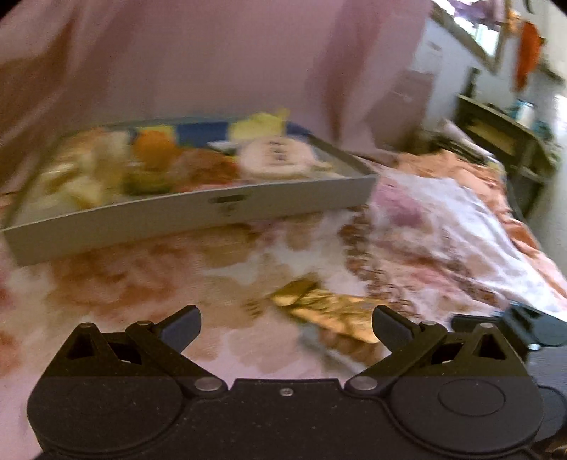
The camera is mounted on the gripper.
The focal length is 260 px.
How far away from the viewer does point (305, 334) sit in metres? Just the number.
0.23

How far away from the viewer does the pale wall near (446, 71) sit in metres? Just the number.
0.71

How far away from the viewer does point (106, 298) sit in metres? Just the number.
0.19

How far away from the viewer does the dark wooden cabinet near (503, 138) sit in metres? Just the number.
0.71

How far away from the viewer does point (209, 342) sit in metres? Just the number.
0.20

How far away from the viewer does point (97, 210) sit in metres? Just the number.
0.14

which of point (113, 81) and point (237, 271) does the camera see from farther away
point (113, 81)

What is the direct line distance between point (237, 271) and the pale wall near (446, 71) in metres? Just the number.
1.07

